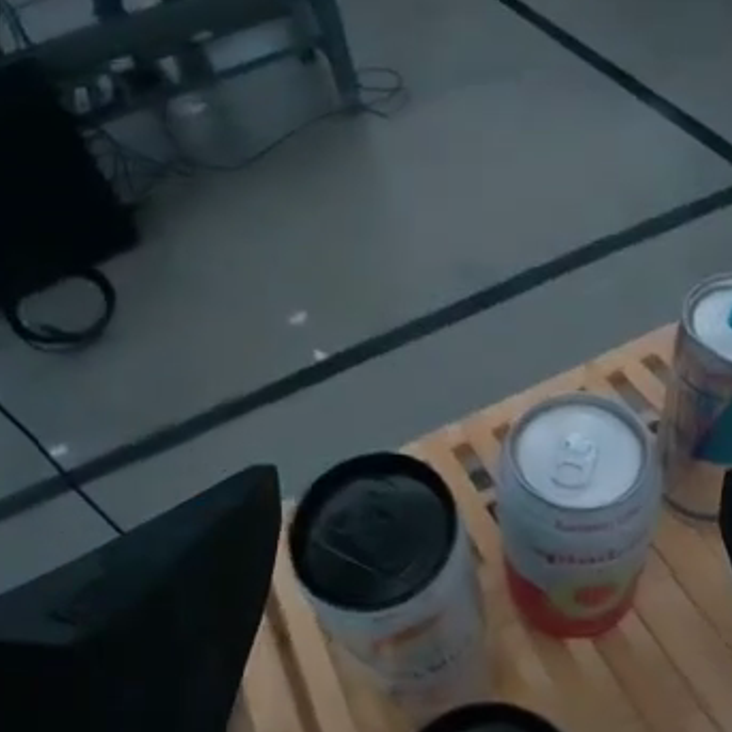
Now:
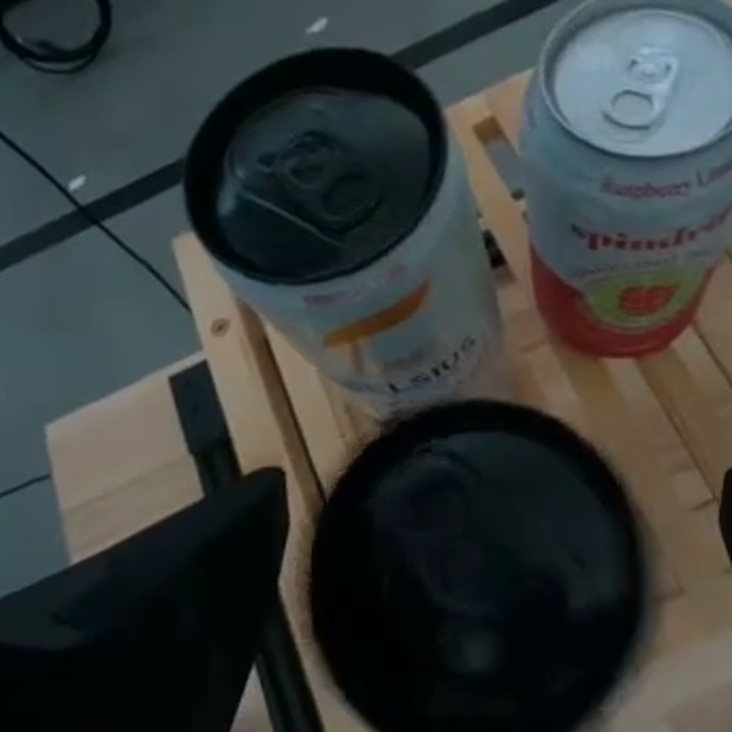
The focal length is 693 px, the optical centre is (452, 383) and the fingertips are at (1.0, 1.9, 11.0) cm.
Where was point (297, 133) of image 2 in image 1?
[362, 508]
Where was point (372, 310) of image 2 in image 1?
[409, 625]
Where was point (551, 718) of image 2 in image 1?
out of view
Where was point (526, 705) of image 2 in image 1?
out of view
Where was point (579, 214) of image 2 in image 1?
[540, 542]
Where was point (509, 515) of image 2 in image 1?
out of view
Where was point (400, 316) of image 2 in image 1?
[426, 628]
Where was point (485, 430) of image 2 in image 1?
[492, 721]
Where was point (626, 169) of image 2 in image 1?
[570, 516]
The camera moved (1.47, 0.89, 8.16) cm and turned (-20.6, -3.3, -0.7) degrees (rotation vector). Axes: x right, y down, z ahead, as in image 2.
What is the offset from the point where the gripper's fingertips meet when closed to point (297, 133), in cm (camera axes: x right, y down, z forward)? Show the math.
Same point in image 1: (362, 508)
Lens distortion: small
Corrected for the turn = (362, 508) rotated by (20.6, 3.3, 0.7) degrees = (403, 255)
Shift in y = 255 - 133 = 122 px
Pixels from centre = 255 - 383 = -128 px
Depth = (focal length * move down - pixels from centre * move ahead) / shift = (693 * 0.89 - (-128) * 8.16) / 122 = (616.77 - (-1044.48)) / 122 = 1661.25 / 122 = 13.6 cm
Right of the camera = (x - centre x) * depth / focal length = (297 - 452) * 13.6 / 693 = -3.0 cm
Down from the camera = (y - centre y) * depth / focal length = (133 - 383) * 13.6 / 693 = -4.9 cm
Offset = (right, down, depth) - fingertips = (-3.0, -4.9, 13.6) - (1.0, 1.9, 11.0) = (-4.0, -6.8, 2.6) cm
Between the fingers? no
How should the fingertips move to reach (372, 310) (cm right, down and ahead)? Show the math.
Same point in image 1: (409, 625)
Lens distortion: small
Corrected for the turn = (409, 625) rotated by (20.6, 3.3, 0.7) degrees = (449, 366)
Shift in x = 449 - 372 = 77 px
Pixels from centre = 449 - 452 = -3 px
Depth = (focal length * move right - pixels from centre * move ahead) / shift = (693 * 1.47 - (-3) * 8.16) / 77 = (1018.71 - (-24.48)) / 77 = 1043.19 / 77 = 13.5 cm
Right of the camera = (x - centre x) * depth / focal length = (372 - 452) * 13.5 / 693 = -1.6 cm
Down from the camera = (y - centre y) * depth / focal length = (310 - 383) * 13.5 / 693 = -1.4 cm
Offset = (right, down, depth) - fingertips = (-1.6, -1.4, 13.5) - (1.0, 1.9, 11.0) = (-2.6, -3.3, 2.5) cm
Between the fingers? no
